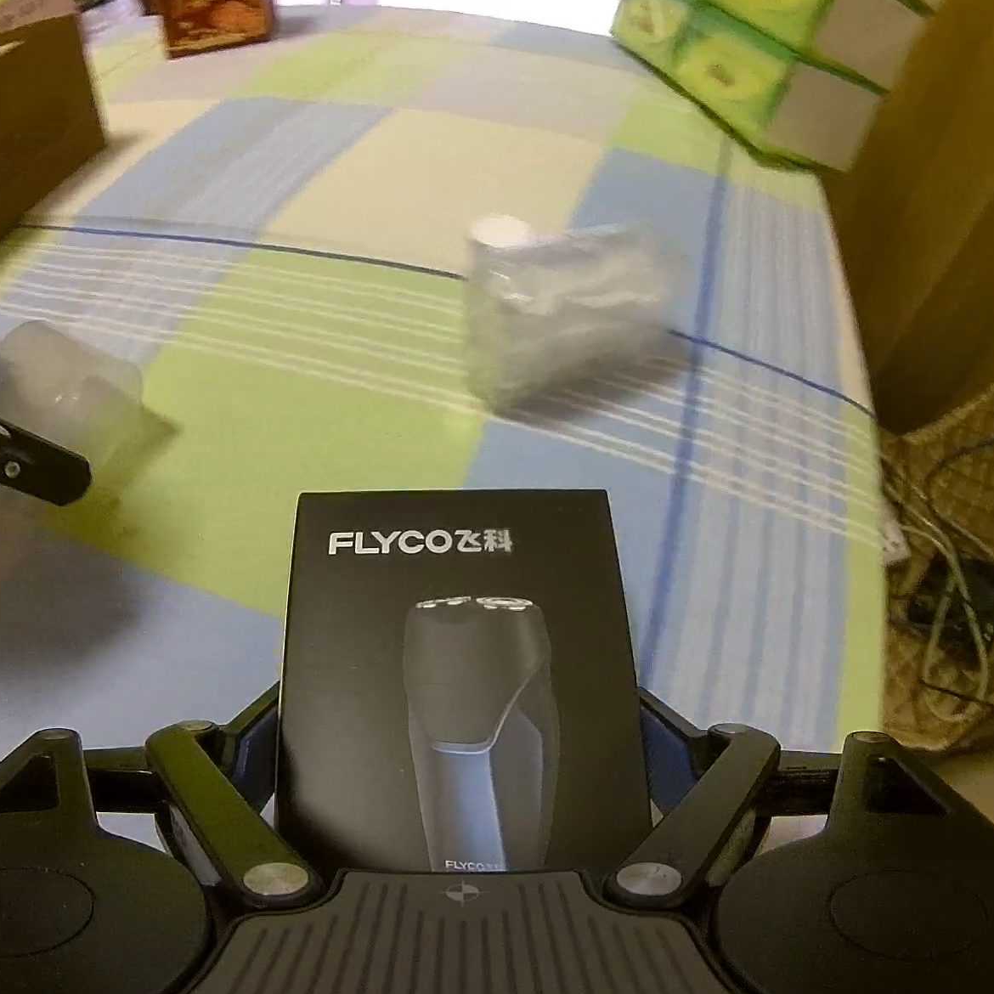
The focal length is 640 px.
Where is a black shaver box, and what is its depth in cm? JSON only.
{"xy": [460, 686], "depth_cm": 11.6}
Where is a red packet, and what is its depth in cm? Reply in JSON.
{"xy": [210, 19], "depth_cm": 41.4}
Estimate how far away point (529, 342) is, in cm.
21.3
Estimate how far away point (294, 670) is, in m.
0.121
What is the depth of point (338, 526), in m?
0.138
